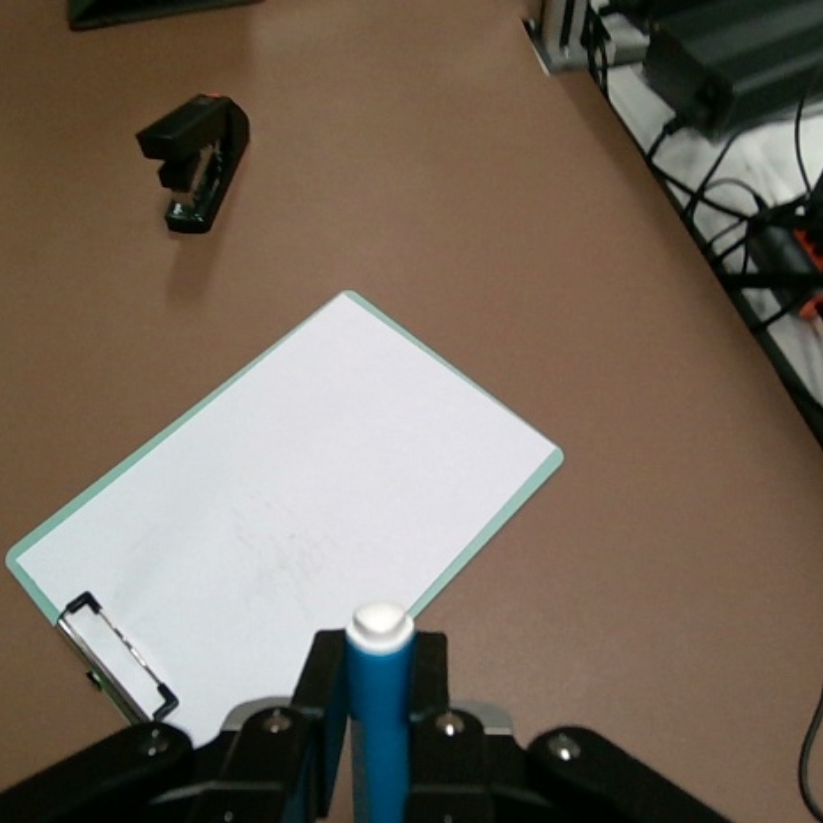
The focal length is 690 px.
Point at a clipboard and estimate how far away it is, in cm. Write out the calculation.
Location: (347, 469)
Endpoints: (92, 675), (471, 381)
Size in pixels = √((471 − 92)² + (675 − 381)²) = 480 px
Actual size ≈ 31.0 cm
Depth = focal length × actual size / size in pixels = 690 × 31.0 / 480 = 44.6 cm
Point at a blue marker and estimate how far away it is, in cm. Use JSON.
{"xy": [379, 632], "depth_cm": 14.4}
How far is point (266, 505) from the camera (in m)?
0.457
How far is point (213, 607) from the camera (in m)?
0.422
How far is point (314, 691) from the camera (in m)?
0.132
